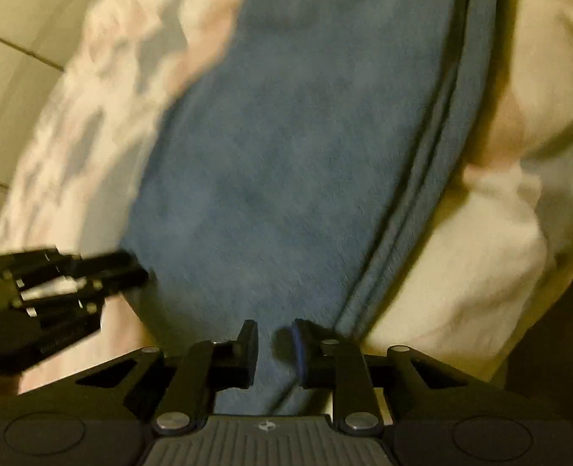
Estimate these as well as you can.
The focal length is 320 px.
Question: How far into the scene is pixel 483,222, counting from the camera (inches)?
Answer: It's roughly 5.6 inches from the lens.

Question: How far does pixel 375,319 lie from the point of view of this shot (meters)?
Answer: Maybe 0.153 meters.

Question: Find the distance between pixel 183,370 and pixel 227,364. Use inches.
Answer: I'd say 0.7 inches.

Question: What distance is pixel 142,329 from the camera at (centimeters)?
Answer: About 24.6 centimeters.

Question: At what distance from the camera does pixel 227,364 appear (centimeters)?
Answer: 8.9 centimeters, roughly.

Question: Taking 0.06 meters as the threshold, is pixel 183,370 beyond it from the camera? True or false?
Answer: True

